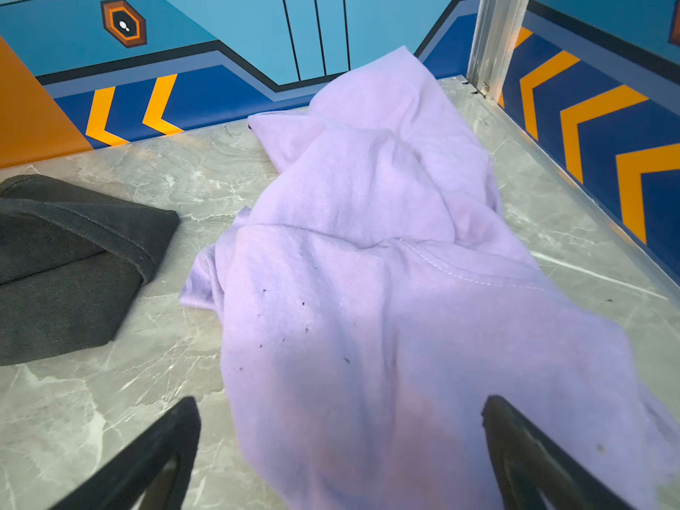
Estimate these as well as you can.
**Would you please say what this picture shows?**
The picture shows a crumpled lilac fabric item and a dark folded one lying on a grey marbled surface, with the tips of a gripper at the bottom edge.

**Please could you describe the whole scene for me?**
A rumpled light purple piece of fabric lies on a grey, marble-patterned surface, with a dark grey or black piece of fabric to its left. Behind and to the right are panels decorated in blue and orange with bold graphic designs, meeting at a metallic corner post. Two dark gripper fingers reach in from the bottom of the view.

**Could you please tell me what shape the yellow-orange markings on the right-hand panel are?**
They are shaped like chevrons, or angled arrowheads.

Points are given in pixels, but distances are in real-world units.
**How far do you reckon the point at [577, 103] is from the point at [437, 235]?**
approx 10.2 inches

